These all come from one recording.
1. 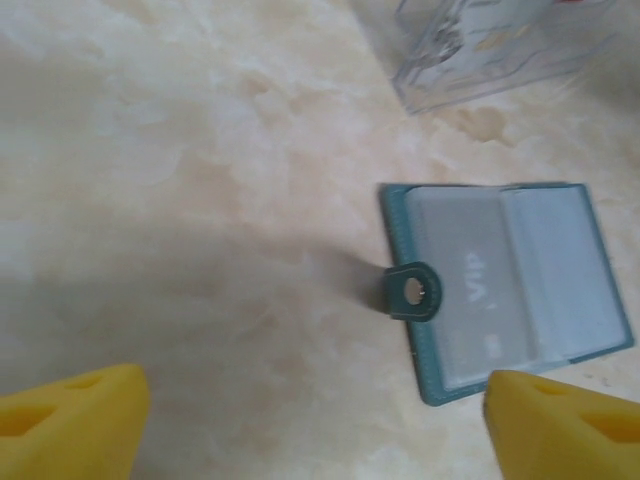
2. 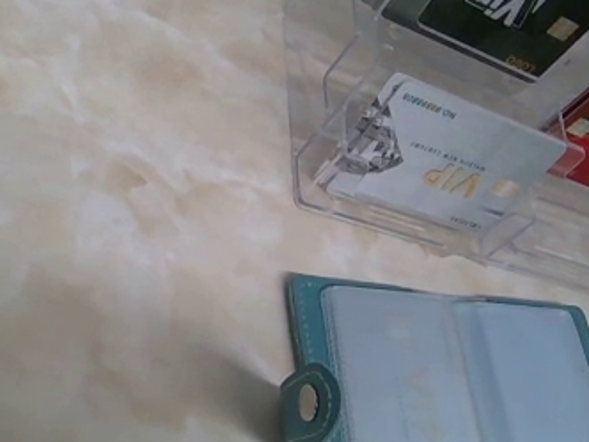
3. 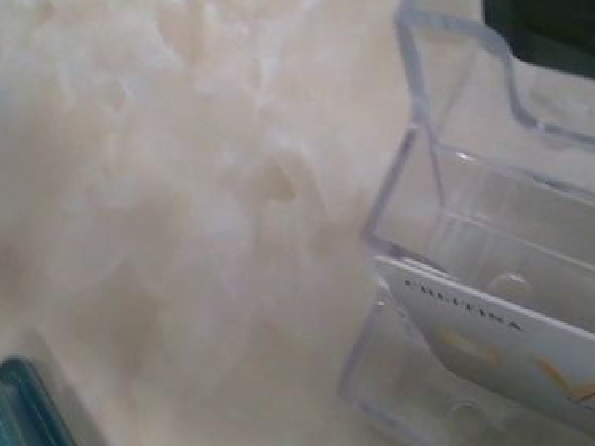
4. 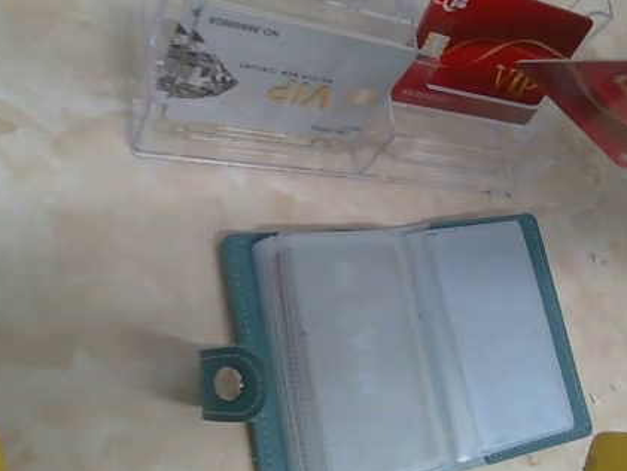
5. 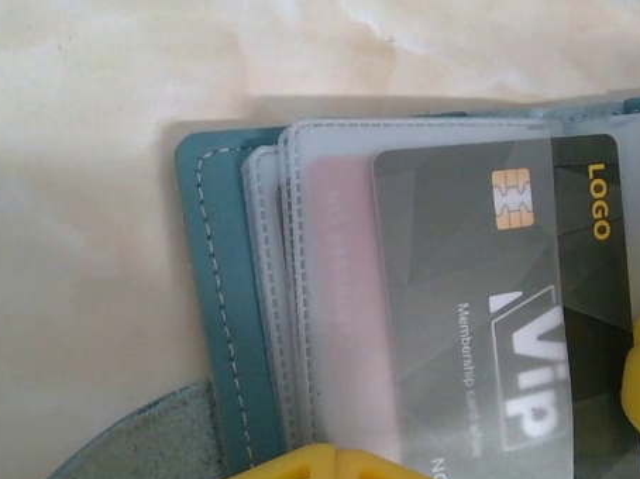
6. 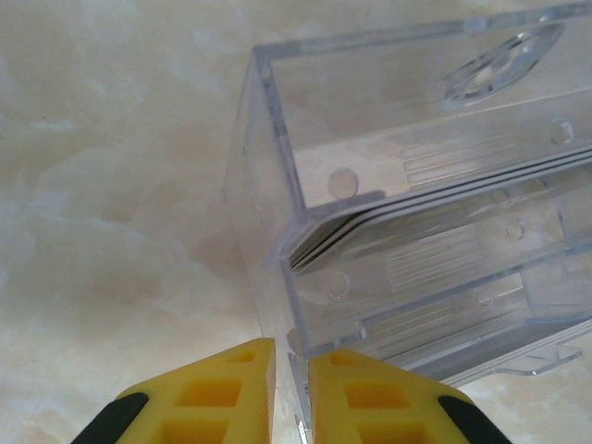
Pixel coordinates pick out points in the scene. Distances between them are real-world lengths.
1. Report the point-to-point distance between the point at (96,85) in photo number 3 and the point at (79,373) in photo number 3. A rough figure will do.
About 9 cm.
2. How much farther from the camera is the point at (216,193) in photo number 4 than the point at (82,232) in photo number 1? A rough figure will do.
9 cm.
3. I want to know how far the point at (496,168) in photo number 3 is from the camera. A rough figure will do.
About 15 cm.
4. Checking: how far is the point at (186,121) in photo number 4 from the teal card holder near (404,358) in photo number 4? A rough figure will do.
About 12 cm.
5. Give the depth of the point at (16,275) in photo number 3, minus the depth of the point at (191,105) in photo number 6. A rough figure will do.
5 cm.
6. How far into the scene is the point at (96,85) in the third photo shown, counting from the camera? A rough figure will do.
About 20 cm.
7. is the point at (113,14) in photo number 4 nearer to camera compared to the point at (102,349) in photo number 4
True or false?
False.
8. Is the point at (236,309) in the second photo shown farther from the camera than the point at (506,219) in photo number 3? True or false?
True.
